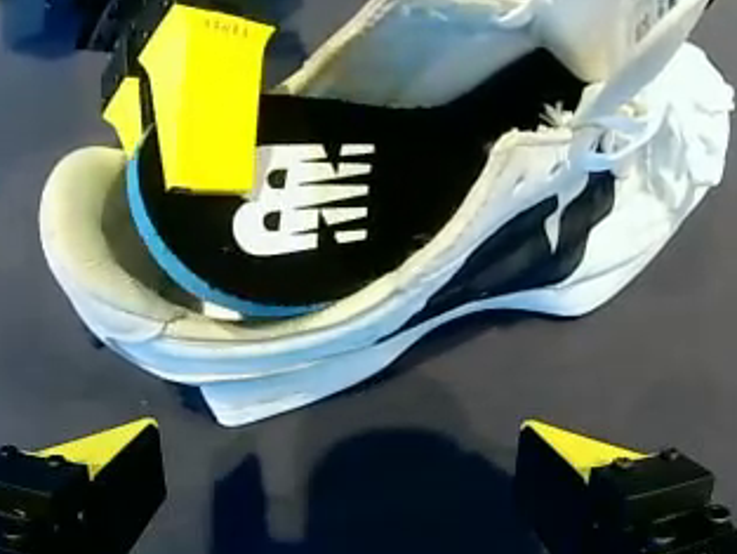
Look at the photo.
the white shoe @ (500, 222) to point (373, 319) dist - 3.9 centimeters
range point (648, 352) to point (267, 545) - 18.5 centimeters
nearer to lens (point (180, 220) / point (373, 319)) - Point (180, 220)
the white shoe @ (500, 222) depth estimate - 11.7 centimeters
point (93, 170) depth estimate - 10.7 centimeters
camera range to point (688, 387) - 19.2 centimeters
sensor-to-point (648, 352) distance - 19.9 centimeters
